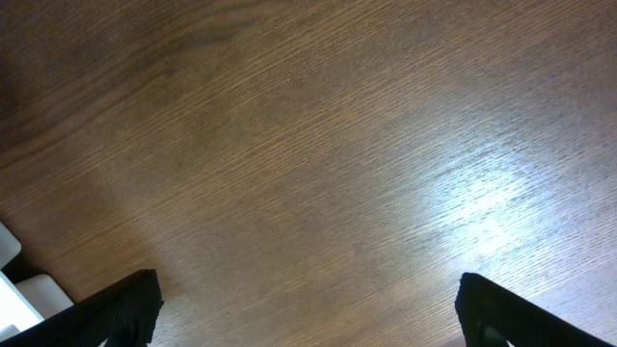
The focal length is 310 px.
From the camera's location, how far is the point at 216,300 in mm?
252

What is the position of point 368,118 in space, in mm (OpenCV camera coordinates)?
(44, -38, 217)

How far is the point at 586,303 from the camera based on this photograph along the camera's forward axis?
25.7 centimetres

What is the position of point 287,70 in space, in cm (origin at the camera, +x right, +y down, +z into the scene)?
(-1.2, -6.8, 20.8)

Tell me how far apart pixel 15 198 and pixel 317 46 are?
9.64 inches

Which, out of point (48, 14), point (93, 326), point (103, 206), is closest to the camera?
point (93, 326)

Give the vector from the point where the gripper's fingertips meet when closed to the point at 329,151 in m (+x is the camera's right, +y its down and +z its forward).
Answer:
(0.017, -0.049, 0.128)

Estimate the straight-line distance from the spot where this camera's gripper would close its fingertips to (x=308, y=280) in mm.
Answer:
163

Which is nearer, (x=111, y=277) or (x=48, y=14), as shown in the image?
(x=48, y=14)

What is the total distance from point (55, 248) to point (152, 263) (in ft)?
0.245

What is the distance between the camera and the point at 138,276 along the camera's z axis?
0.086m

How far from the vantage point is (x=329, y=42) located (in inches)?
8.05

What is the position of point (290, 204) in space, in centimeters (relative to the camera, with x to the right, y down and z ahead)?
(-1.1, 2.4, 23.3)

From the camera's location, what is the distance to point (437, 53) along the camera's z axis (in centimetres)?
20.7

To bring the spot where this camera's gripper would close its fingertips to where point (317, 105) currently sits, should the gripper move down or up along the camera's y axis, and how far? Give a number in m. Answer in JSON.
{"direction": "up", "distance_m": 0.081}

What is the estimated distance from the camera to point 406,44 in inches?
8.08

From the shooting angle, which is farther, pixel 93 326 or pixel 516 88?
pixel 516 88

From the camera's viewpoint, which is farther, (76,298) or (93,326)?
(76,298)

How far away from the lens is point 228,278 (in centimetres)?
24.7

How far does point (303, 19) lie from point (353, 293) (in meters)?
0.207

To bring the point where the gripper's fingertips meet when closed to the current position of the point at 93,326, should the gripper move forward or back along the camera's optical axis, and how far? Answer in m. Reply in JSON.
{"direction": "back", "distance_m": 0.028}

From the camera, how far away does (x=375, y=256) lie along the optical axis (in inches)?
9.61

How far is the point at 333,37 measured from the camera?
0.203 meters

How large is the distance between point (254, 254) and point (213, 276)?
0.038 meters

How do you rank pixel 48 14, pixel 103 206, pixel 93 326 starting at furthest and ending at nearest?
pixel 103 206, pixel 48 14, pixel 93 326

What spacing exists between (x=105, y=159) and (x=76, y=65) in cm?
6.5

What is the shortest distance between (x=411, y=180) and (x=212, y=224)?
5.95 inches
